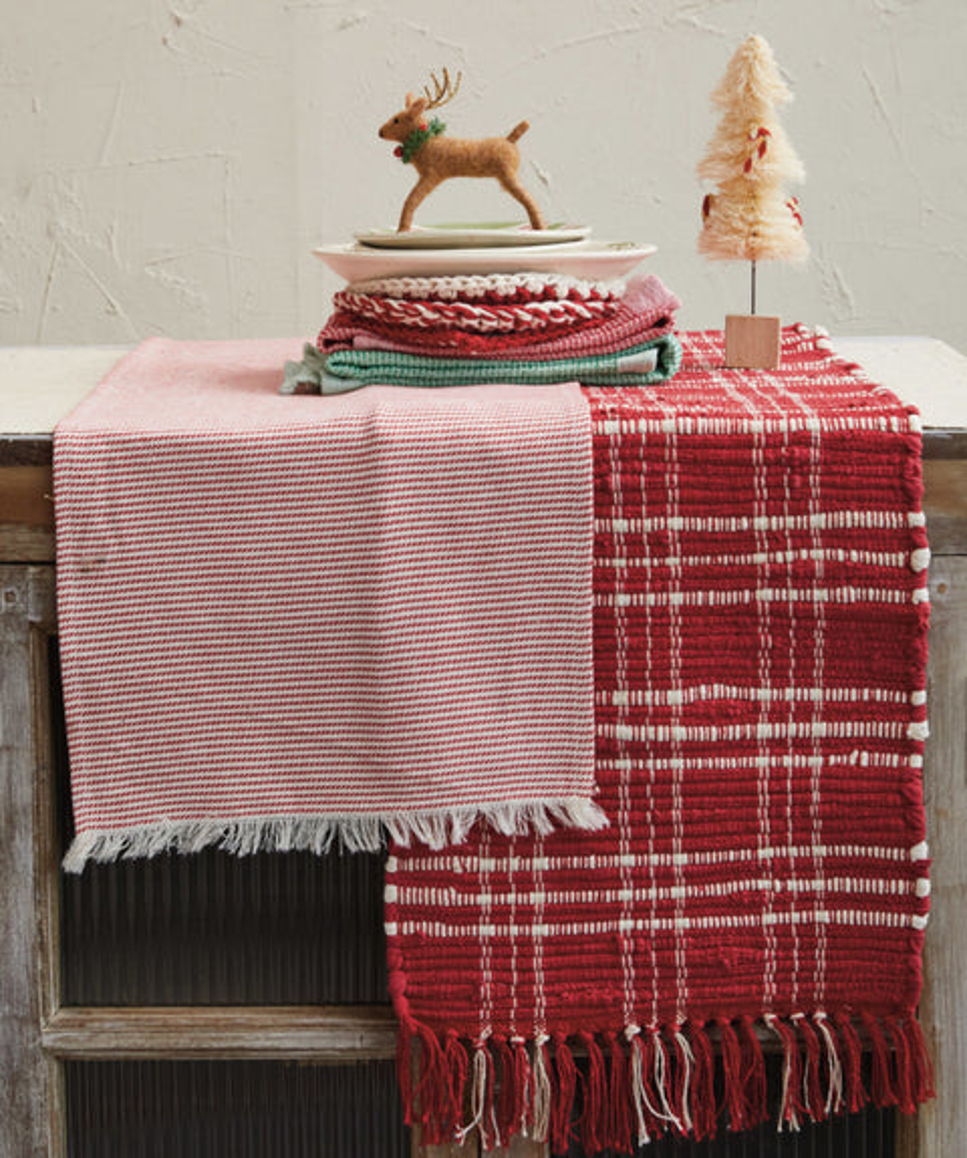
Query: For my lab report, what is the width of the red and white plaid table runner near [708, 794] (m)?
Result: About 0.3 meters.
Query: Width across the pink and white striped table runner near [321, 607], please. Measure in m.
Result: The pink and white striped table runner near [321, 607]: about 0.3 meters.
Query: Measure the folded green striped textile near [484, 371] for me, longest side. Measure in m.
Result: I make the folded green striped textile near [484, 371] about 0.3 meters.
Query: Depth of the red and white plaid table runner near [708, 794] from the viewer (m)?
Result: Looks like 1.7 meters.
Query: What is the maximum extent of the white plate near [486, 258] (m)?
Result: around 0.2 meters
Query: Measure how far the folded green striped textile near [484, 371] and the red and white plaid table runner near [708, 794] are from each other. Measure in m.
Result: ~0.3 meters
